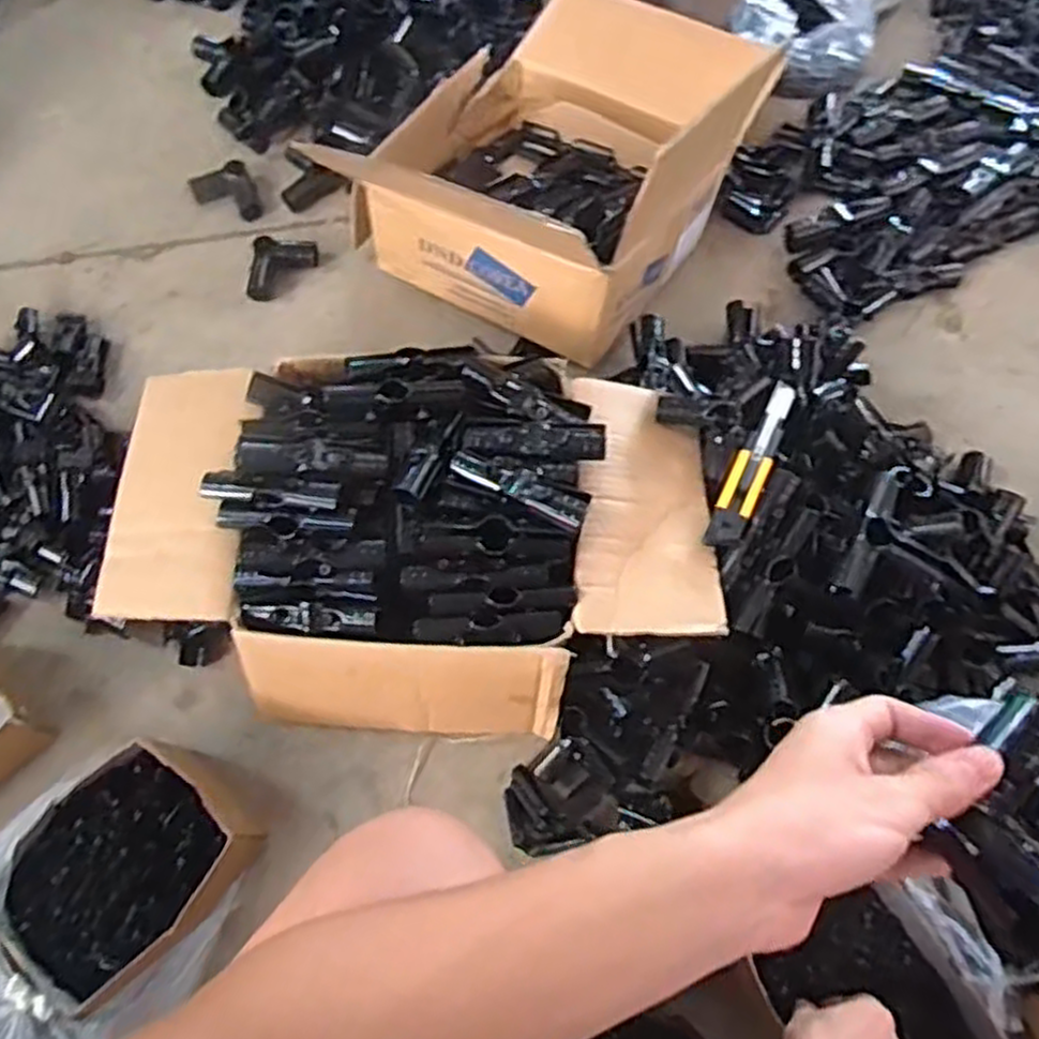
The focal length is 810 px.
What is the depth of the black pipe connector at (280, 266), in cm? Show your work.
Edges: (249, 265), (319, 265)
Actual size across the line of sight ≈ 8.9 cm
Size in pixels = 319 - 249 = 70 px
Depth = focal length * actual size / size in pixels = 810 * 8.9 / 70 = 103.0 cm
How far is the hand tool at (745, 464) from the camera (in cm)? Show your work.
Edges: (787, 383), (716, 547)
Actual size across the line of sight ≈ 17.2 cm
Size in pixels = sqrt((787 - 716)^2 + (547 - 383)^2) = 179 px
Depth = focal length * actual size / size in pixels = 810 * 17.2 / 179 = 77.8 cm
